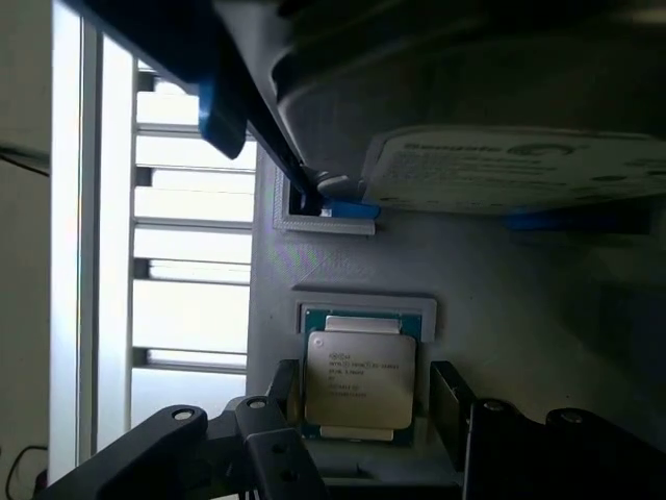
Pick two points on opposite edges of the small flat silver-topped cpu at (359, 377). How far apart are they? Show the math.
Real span ≈ 3.7 cm
Edges: (358, 428), (361, 332)
Apparent span = √((361 − 358)² + (428 − 332)²) = 96 px
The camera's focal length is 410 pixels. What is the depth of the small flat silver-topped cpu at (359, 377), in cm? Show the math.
Depth = focal length × real span / apparent span = 410 × 3.7 / 96 = 15.8 cm
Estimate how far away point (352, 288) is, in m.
0.17
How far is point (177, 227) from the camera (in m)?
0.18
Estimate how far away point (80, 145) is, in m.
0.17
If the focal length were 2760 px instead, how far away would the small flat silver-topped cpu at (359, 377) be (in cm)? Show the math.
Depth = focal length × real span / apparent span = 2760 × 3.7 / 96 = 106.4 cm
